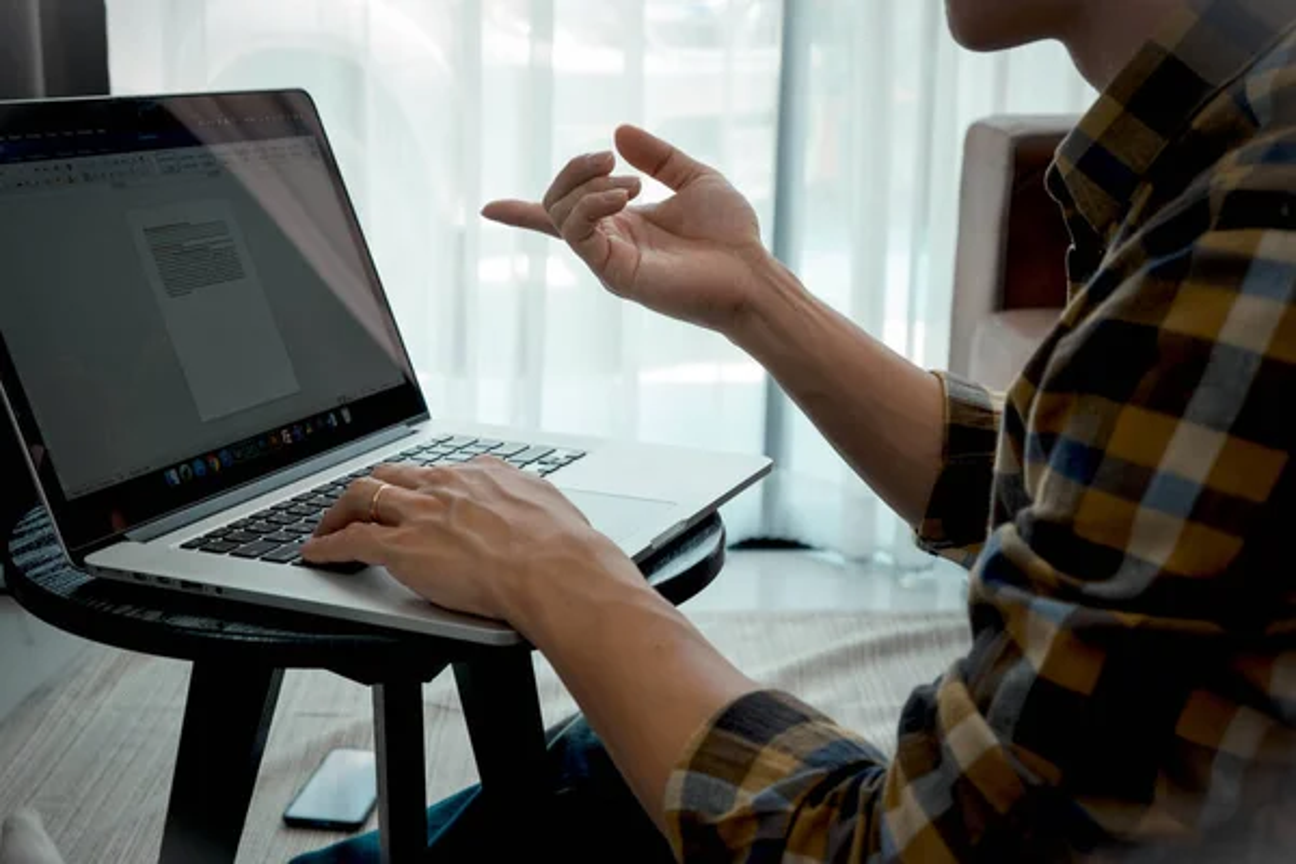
The range from the camera to the laptop keyboard is 1.56 m.
The distance between the lens and the white smartphone is 2.29 m.
The range from the camera to the laptop hinge is 1.61 m.
Straight-line distance, the white smartphone at (338,793) to the laptop keyboard at (309,508): 0.79 m.
Relative to the camera, the surface at (409,230) sits at a depth of 2.96 m.
The actual distance between the laptop hinge at (266,484) and the surface at (240,541) is close to 0.11 m.
The z-distance from the camera to the surface at (528,264) is 2.96 m.
The distance from the camera to the surface at (55,271) is 1.51 m.
